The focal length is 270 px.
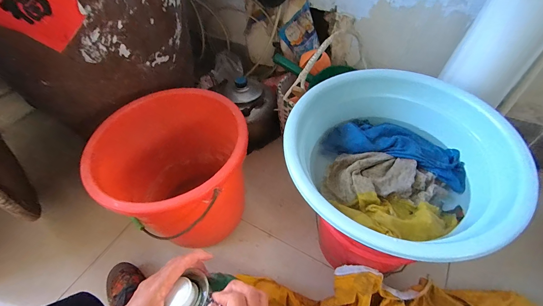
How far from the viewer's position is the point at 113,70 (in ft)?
2.151

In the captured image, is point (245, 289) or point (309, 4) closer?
point (245, 289)

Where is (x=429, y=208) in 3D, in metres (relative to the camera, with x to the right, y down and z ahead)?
(0.267, 0.094, 0.452)

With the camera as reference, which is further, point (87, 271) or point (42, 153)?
point (42, 153)

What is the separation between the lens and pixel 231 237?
722 millimetres

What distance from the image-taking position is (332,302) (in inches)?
22.00

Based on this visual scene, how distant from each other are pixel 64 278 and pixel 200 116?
21.13 inches

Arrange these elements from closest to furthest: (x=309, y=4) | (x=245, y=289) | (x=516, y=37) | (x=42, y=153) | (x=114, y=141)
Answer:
(x=245, y=289) < (x=516, y=37) < (x=114, y=141) < (x=309, y=4) < (x=42, y=153)

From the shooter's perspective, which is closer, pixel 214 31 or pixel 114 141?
pixel 114 141

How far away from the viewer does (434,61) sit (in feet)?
2.508

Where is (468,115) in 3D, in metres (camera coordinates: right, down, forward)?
(0.358, -0.068, 0.488)

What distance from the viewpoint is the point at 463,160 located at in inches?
20.25

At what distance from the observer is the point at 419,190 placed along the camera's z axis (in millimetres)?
482

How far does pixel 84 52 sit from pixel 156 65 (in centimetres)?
17.1

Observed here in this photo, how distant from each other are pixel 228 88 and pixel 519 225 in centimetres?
79.6

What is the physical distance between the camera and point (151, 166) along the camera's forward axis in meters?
0.739

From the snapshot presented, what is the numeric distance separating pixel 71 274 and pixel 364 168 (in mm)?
764

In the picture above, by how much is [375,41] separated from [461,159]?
17.69 inches

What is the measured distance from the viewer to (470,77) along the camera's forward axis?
577mm

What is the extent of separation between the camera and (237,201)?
0.726 m

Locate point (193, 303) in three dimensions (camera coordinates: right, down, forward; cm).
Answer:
(-9.2, 17.6, 31.5)

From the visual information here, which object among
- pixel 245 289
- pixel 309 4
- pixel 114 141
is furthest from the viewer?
pixel 309 4

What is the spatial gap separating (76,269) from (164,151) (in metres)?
0.375
